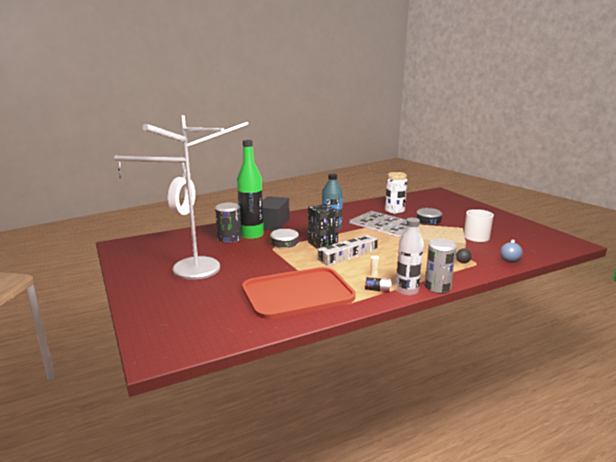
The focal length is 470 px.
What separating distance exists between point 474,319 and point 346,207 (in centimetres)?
104.0

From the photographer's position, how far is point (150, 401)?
1.797 metres

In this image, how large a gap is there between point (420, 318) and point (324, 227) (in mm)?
1197

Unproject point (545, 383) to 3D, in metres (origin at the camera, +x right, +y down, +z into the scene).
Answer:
(0.959, 0.617, 1.902)

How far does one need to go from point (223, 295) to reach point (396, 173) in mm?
834

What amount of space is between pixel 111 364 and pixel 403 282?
144.7 cm

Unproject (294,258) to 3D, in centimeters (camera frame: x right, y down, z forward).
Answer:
(-4.0, 7.8, 134.6)

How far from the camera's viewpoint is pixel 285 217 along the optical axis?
1600 mm

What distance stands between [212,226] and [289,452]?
2.624 ft

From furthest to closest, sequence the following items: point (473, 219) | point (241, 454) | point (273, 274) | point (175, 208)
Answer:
point (241, 454), point (473, 219), point (175, 208), point (273, 274)

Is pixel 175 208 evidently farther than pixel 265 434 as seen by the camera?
No

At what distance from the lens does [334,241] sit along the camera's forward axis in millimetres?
1405

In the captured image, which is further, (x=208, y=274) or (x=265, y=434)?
(x=265, y=434)

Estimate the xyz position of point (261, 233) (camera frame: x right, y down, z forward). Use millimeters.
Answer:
(-149, 8, 1502)

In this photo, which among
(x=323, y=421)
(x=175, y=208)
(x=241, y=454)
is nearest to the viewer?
(x=175, y=208)

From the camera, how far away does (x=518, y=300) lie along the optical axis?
8.270ft

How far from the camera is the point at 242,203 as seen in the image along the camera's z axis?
1452 mm

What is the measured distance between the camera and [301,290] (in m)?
1.165

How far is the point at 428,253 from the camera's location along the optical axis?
114.6cm

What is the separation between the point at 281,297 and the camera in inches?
44.45

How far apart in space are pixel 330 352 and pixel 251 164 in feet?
3.387

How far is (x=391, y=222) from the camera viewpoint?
1594 millimetres

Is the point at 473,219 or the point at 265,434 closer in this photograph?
the point at 473,219
